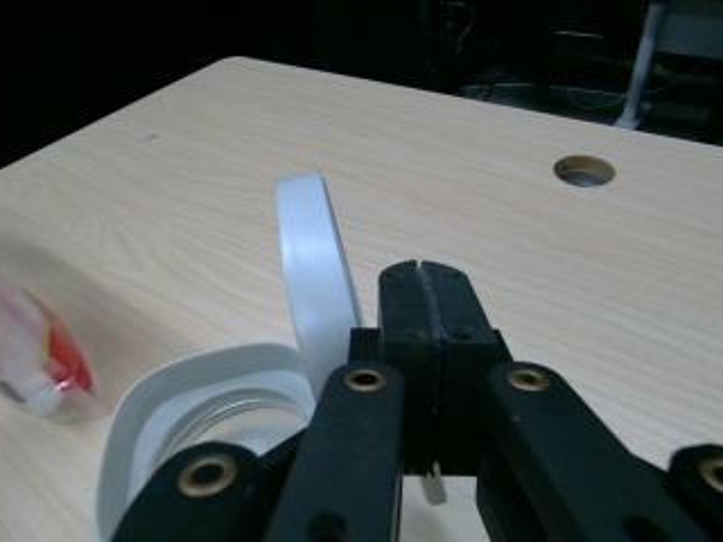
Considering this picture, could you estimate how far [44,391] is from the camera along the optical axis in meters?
0.26

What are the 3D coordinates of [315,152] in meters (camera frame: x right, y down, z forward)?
(-0.046, -0.118, 0.489)

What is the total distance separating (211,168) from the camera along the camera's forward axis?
1.617ft

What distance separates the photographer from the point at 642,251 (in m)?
0.34

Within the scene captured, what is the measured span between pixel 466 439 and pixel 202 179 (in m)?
0.45

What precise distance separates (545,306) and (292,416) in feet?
0.56

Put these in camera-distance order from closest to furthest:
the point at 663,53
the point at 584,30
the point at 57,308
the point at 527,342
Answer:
the point at 527,342 < the point at 57,308 < the point at 663,53 < the point at 584,30

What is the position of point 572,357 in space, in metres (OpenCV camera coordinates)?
(0.124, 0.051, 0.283)

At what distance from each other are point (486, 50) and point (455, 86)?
25.5cm

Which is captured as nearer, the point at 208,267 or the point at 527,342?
the point at 527,342

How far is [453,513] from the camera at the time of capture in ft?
0.76

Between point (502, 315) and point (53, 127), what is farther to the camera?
point (53, 127)

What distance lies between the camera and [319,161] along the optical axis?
47.6cm

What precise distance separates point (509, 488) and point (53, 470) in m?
0.29

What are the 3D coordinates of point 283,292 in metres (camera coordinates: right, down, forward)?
(-0.055, 0.015, 0.353)

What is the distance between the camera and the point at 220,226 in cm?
42.0

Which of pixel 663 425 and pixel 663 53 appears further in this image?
pixel 663 53

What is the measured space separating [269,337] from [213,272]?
8.7 cm

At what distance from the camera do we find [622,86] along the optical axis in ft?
5.72

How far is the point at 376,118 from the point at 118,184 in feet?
0.89

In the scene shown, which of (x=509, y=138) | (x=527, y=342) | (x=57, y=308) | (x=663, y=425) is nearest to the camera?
(x=663, y=425)

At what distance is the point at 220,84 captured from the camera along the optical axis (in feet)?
2.12

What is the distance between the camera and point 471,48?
75.32 inches
